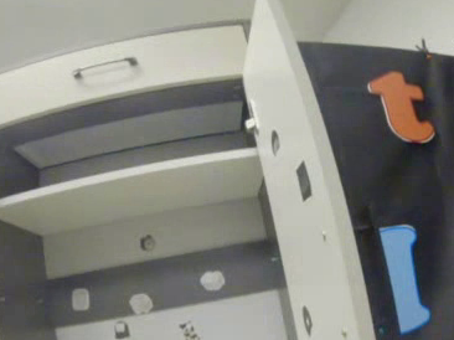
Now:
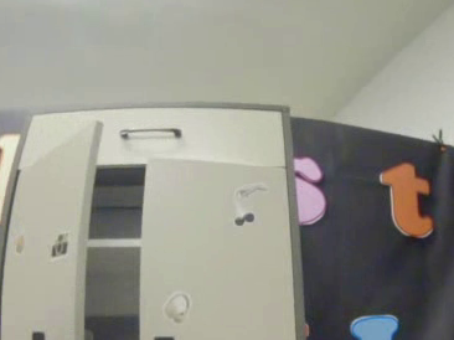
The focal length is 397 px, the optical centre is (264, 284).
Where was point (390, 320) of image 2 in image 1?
[407, 231]
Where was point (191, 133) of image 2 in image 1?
[147, 59]
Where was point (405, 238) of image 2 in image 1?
[406, 145]
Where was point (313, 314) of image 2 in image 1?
hidden
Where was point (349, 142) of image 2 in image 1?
[329, 57]
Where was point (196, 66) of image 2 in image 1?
[158, 18]
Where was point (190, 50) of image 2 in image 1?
[148, 3]
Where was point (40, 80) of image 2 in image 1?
[3, 63]
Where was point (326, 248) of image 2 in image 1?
hidden
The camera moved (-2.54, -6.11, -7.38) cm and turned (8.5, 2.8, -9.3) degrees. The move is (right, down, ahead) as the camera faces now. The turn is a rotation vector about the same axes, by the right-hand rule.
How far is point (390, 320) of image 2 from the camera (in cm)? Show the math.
Same point in image 1: (407, 231)
Lens distortion: too large to triangulate
Estimated depth ≈ 109.4 cm
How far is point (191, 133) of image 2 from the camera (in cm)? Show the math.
Same point in image 1: (147, 59)
Lens distortion: too large to triangulate
Estimated depth ≈ 68.8 cm
